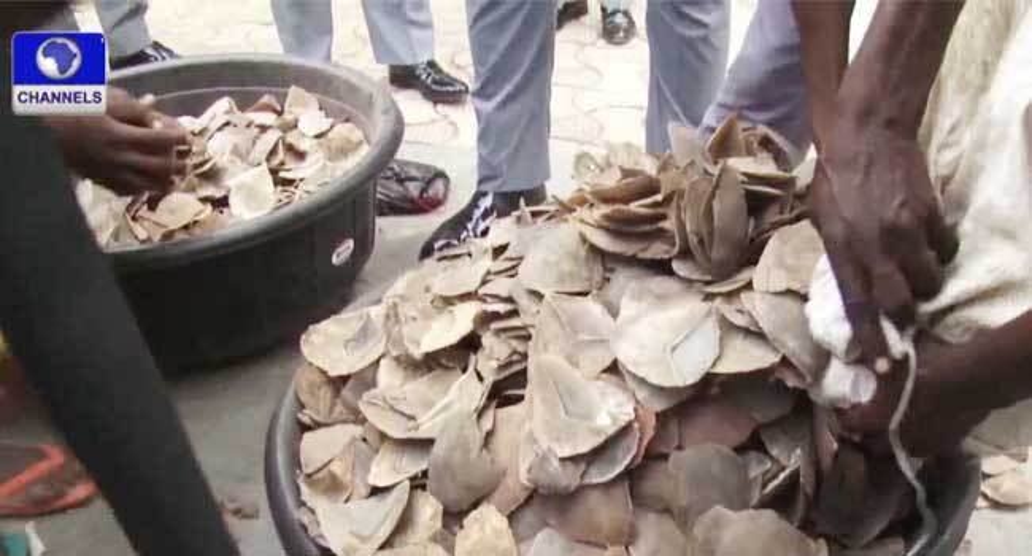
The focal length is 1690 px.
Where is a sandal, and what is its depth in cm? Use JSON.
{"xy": [410, 188], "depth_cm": 303.5}
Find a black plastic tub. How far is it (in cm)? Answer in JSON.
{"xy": [269, 248], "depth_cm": 248.2}
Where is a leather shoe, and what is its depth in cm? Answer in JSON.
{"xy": [480, 218], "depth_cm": 281.2}
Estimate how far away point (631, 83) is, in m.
3.639
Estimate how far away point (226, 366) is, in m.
2.658
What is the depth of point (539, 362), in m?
1.972
